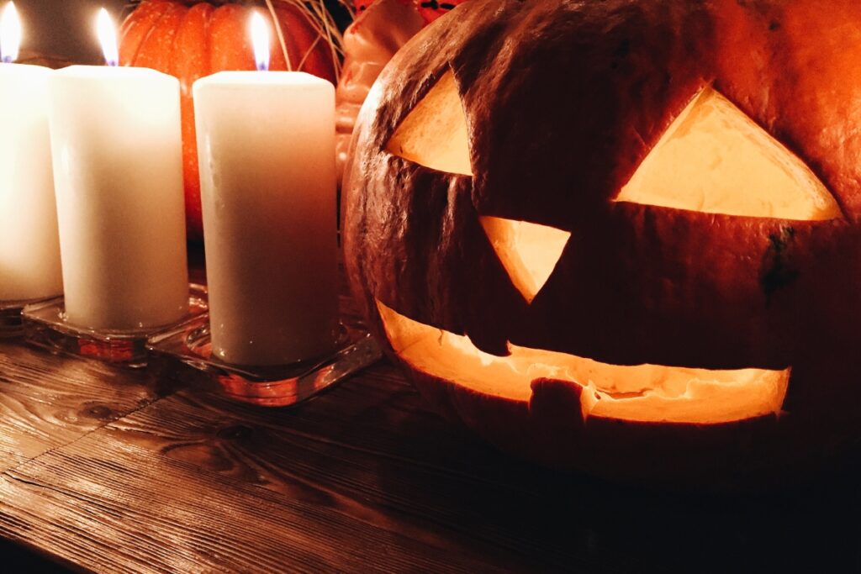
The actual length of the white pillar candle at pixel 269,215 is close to 13.9 cm.
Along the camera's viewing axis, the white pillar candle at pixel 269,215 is 50.3 cm out.
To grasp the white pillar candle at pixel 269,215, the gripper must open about 6.2 cm.
